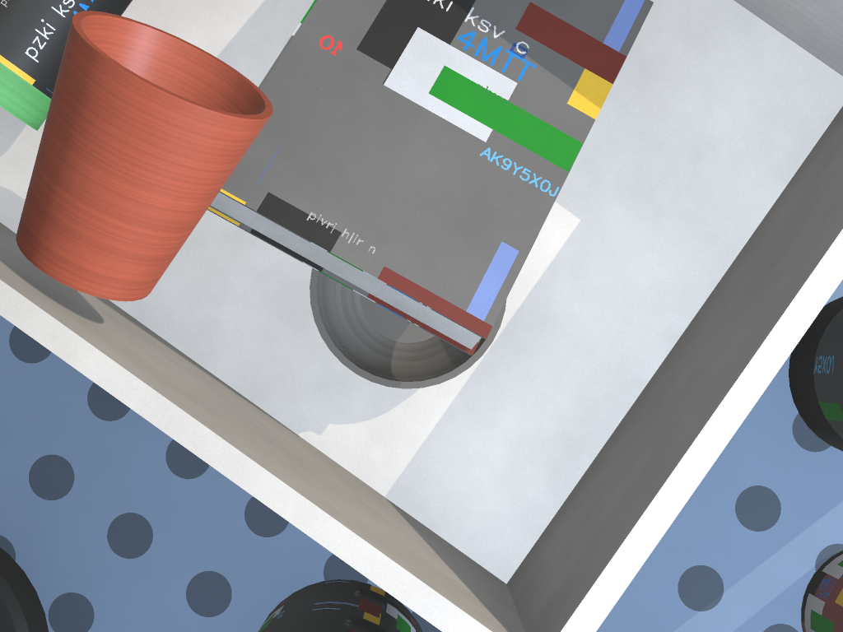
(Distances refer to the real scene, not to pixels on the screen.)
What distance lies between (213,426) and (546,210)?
17.1 cm

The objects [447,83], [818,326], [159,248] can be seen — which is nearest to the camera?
[159,248]

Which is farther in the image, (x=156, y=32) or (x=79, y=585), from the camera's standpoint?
(x=79, y=585)

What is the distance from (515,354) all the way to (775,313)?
0.175 m

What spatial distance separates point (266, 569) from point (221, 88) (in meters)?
0.228

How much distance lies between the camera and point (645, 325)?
0.615m

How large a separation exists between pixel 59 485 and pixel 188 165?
0.219 metres

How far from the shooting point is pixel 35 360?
617mm

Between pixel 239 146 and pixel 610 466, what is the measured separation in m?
0.209

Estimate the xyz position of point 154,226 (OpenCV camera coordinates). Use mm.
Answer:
(-94, -32, 472)

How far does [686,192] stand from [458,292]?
0.150 metres

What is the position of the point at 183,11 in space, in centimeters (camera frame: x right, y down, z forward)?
(-11.0, -14.1, 62.1)

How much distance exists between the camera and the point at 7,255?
52.2cm

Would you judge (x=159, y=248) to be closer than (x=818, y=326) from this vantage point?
Yes

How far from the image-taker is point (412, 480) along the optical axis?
0.612m

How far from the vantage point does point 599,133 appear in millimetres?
618

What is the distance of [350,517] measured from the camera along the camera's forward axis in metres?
0.474

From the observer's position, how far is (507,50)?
569mm

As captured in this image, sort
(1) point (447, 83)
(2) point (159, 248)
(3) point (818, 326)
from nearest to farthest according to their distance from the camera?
1. (2) point (159, 248)
2. (1) point (447, 83)
3. (3) point (818, 326)

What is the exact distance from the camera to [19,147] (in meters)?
0.618

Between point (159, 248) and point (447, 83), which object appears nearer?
point (159, 248)

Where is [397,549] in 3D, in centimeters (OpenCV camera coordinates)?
(-0.9, 8.3, 47.7)

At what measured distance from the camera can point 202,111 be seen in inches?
17.65
